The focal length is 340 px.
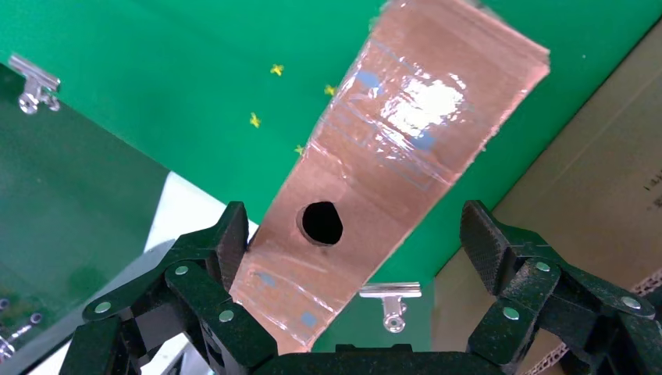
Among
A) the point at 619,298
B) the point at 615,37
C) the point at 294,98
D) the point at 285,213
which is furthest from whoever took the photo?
the point at 294,98

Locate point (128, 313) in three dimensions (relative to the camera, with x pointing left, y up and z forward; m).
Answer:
(0.053, -0.031, 0.087)

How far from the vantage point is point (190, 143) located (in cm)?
44.8

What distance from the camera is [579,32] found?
0.959ft

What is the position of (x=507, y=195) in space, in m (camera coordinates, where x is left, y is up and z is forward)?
(-0.187, -0.005, 0.365)

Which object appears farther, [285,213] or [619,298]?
[285,213]

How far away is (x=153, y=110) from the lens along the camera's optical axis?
44.4 cm

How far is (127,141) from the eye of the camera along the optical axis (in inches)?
18.72

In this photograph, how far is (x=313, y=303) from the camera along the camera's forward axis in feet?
0.52

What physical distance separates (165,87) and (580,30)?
1.463 feet

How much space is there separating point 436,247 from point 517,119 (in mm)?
170

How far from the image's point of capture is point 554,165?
0.31 m

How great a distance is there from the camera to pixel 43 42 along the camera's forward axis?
445mm

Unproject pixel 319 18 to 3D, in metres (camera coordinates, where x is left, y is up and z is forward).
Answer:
(0.014, 0.174, 0.342)

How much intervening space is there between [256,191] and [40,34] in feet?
1.15

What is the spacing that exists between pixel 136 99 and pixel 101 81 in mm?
55

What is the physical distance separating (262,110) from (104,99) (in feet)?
0.77

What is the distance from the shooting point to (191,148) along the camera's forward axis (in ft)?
1.48

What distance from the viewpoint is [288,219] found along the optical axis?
0.480 feet

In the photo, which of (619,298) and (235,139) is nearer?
(619,298)

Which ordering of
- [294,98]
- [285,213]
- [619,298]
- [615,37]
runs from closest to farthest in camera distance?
[619,298] → [285,213] → [615,37] → [294,98]

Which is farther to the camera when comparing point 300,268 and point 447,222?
point 447,222

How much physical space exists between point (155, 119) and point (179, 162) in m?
0.06
